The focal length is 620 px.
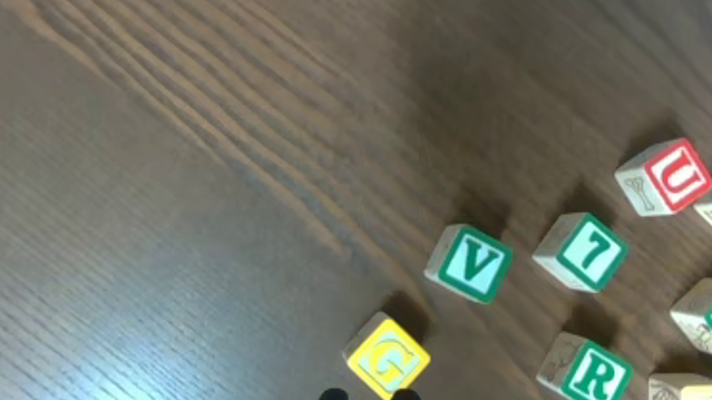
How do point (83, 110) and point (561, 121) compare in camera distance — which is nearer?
point (83, 110)

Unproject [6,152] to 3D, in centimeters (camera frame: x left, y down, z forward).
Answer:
(17.5, -2.4, 31.2)

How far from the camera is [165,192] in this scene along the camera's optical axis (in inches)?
12.53

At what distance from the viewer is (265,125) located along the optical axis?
0.33 meters

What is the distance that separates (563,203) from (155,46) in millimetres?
233

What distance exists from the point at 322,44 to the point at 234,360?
17.1 centimetres

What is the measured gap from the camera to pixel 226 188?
0.32 meters

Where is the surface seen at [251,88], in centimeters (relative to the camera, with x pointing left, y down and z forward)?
(5.5, -5.8, 32.7)

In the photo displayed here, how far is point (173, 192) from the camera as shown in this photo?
1.046ft

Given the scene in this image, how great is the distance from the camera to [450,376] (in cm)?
32.8

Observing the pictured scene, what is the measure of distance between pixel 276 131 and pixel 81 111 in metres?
0.10

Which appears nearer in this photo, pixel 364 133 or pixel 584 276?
pixel 584 276

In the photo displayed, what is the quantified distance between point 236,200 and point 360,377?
0.11m

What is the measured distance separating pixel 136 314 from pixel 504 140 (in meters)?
0.21

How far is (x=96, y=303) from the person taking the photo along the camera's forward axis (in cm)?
31.1

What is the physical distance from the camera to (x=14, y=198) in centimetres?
31.0

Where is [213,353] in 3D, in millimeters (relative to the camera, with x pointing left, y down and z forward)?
(72, 78, 316)

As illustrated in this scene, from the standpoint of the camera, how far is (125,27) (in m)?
0.32

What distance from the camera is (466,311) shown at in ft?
1.08

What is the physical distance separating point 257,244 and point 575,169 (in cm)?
17.8
